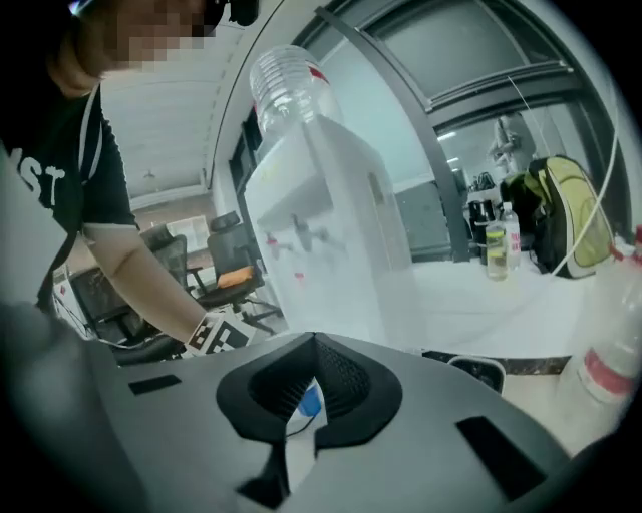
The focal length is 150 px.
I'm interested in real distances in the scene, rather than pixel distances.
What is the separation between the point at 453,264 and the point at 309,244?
2.262 feet

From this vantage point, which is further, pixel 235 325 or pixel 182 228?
pixel 182 228

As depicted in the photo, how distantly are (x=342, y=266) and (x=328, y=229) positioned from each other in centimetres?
6.3

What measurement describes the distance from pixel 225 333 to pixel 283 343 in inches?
5.49

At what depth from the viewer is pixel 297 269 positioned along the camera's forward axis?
1.109 feet

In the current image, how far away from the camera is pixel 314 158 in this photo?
201 mm

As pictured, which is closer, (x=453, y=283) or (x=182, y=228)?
(x=453, y=283)

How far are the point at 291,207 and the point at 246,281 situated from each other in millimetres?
1159

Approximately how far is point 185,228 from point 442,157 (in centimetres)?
373.0

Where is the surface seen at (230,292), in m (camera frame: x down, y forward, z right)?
(0.272, 1.039, -0.680)

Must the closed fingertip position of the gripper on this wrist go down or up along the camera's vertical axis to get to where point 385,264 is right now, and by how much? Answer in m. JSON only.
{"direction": "up", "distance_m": 0.039}

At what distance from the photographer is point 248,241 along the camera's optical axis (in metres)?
1.438

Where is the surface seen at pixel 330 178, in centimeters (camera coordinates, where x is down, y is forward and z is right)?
(-10.9, 19.8, 1.5)

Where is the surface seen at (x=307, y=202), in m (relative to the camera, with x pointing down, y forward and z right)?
(-0.088, 0.242, -0.021)

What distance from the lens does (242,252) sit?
55.65 inches

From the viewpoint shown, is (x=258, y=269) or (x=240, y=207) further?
(x=240, y=207)

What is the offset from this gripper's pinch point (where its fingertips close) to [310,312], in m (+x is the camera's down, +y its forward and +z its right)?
(0.085, 0.255, -0.017)

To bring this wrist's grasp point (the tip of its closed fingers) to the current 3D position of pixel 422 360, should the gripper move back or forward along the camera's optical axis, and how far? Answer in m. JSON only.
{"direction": "back", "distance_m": 0.047}

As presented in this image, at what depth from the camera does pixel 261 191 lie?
0.309m

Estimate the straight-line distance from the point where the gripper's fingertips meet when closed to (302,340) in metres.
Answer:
0.011

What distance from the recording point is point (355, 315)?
255 millimetres

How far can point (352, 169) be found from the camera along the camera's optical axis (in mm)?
221

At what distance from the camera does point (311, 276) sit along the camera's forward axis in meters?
0.316

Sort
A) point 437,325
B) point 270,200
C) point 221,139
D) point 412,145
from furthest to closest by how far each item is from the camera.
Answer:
1. point 221,139
2. point 412,145
3. point 437,325
4. point 270,200

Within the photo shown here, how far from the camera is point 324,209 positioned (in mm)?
227

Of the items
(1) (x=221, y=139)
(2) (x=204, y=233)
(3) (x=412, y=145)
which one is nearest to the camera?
(3) (x=412, y=145)

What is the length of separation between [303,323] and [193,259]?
129.46 inches
